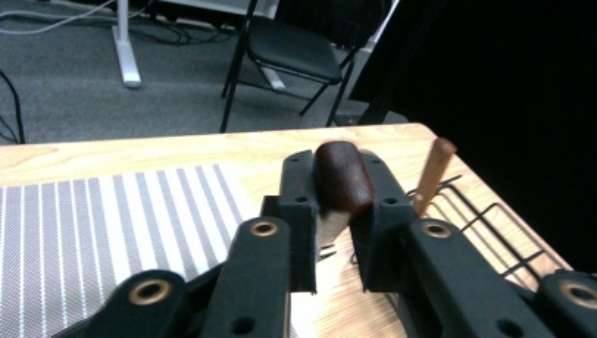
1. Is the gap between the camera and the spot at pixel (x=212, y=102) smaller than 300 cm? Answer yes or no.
Yes.
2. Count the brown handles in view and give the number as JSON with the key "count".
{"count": 2}
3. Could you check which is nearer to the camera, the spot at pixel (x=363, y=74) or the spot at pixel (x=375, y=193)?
The spot at pixel (x=375, y=193).
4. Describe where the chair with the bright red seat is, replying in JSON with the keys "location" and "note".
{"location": "on the floor behind the table", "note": "the chair's seat is black, not bright red"}
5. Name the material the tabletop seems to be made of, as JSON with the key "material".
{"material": "wood"}
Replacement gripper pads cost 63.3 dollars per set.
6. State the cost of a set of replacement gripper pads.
63.3 dollars per set
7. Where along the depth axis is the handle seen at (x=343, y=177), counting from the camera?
8.3 cm.
